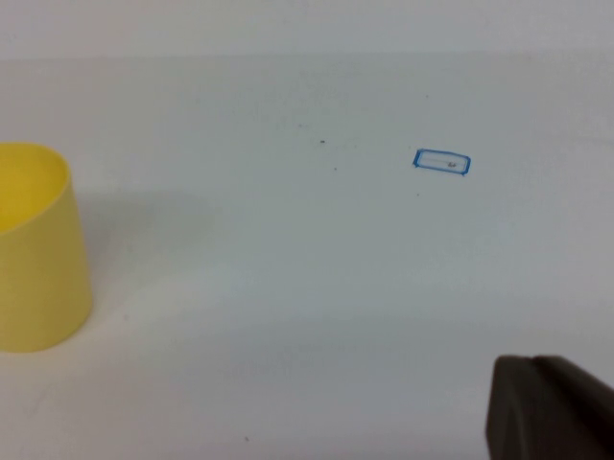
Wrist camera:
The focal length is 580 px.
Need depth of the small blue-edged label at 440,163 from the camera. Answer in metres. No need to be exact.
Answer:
0.39
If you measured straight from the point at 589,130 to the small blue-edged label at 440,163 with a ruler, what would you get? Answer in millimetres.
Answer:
117
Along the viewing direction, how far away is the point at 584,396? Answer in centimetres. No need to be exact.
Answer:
10
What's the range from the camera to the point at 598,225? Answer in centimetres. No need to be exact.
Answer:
34
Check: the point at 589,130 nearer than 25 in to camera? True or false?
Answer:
True
